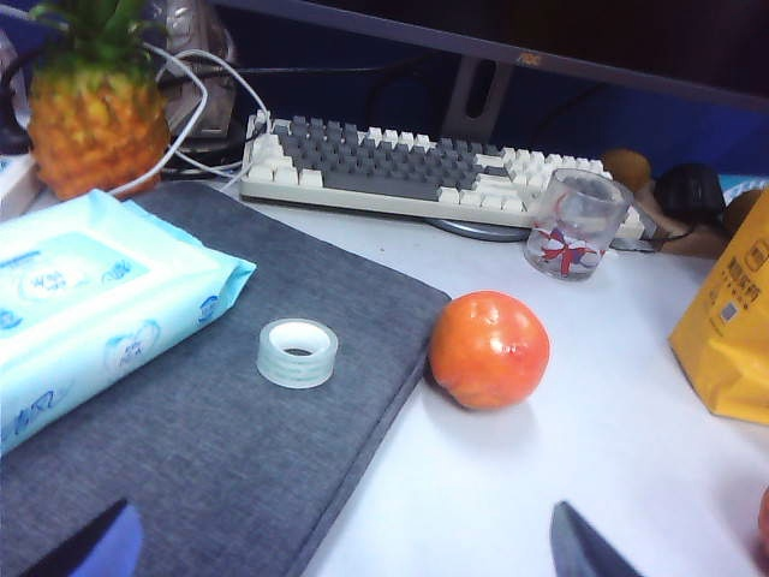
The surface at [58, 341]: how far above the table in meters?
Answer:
~0.064m.
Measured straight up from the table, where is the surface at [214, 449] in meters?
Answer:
~0.024m.
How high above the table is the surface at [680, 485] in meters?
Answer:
~0.000m.
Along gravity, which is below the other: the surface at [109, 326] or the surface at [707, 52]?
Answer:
The surface at [109, 326].
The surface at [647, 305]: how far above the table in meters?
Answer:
~0.000m.
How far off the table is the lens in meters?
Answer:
~0.256m.
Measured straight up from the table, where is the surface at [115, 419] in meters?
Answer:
~0.024m.
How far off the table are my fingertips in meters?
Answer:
~0.172m.
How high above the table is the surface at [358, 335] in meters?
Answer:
~0.025m.
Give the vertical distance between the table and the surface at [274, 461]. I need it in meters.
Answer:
~0.023m.
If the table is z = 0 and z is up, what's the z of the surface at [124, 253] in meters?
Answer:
~0.064m.
